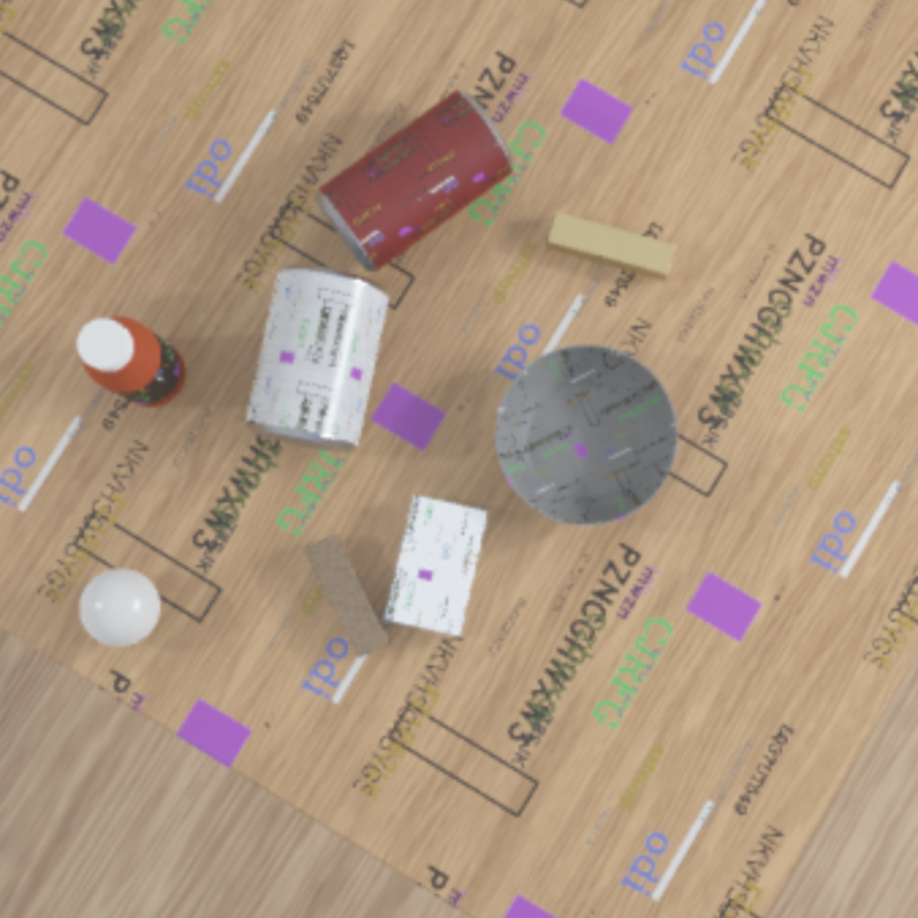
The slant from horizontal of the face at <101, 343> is 0 degrees.
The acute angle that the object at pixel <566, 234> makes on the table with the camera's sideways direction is 16 degrees.
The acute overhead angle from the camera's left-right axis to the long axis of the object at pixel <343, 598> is 63 degrees.
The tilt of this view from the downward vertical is 6 degrees.
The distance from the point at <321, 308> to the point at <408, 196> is 3.7 inches.
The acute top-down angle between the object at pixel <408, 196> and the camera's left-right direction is 36 degrees.
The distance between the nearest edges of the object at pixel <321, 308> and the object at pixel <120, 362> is 2.2 inches.
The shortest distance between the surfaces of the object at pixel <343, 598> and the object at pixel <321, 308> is 2.1 inches.
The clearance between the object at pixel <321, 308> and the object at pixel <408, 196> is 0.5 inches.
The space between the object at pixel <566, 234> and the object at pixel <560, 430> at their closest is 2.6 inches.
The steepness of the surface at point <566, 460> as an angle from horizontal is 0 degrees.
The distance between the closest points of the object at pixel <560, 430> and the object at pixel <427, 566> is 1.0 inches.
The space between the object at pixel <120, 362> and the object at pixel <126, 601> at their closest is 4.4 inches.
